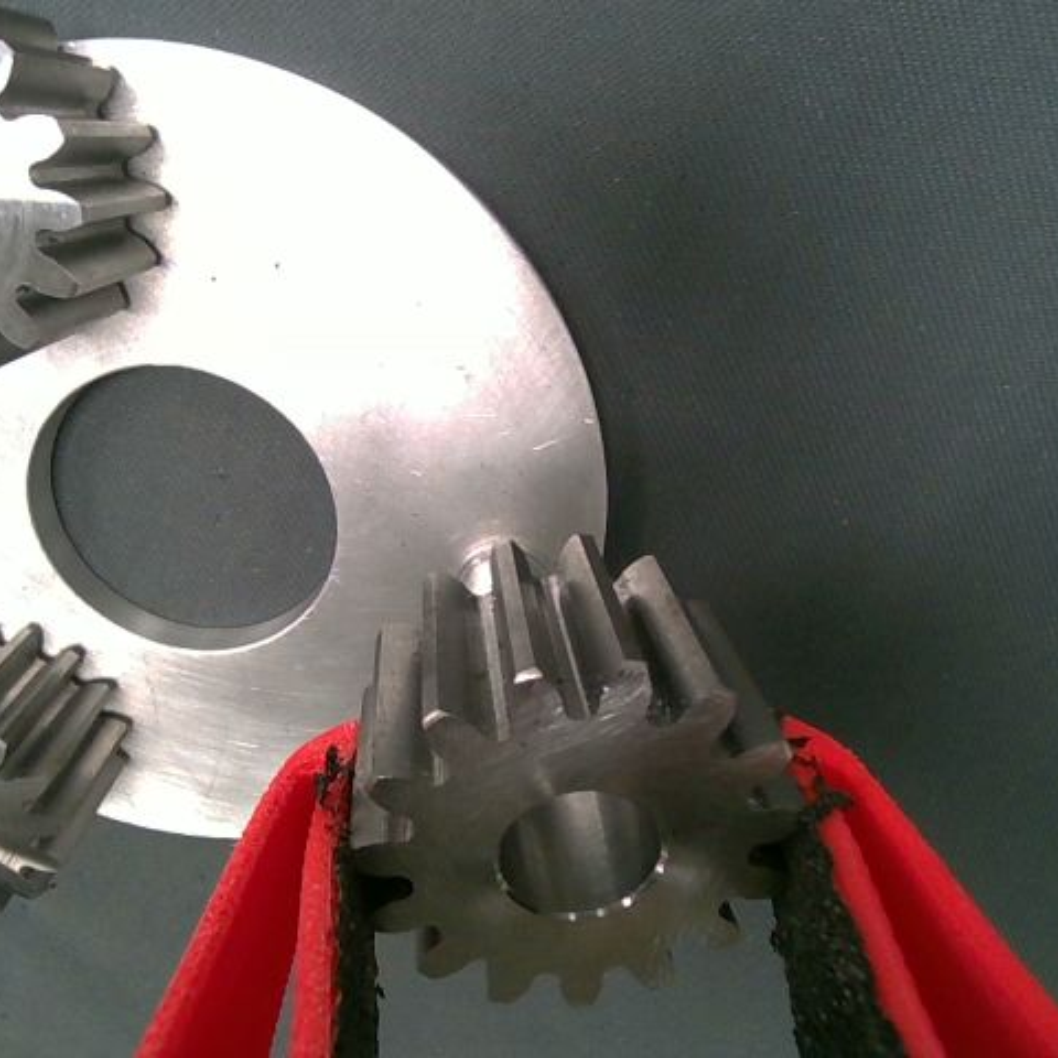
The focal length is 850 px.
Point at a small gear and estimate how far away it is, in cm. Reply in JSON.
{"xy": [585, 706], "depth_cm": 7.3}
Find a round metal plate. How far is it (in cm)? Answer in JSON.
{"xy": [336, 276], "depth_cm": 12.6}
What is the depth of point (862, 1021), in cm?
6.4
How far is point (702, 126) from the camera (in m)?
0.123
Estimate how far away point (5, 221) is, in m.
0.098
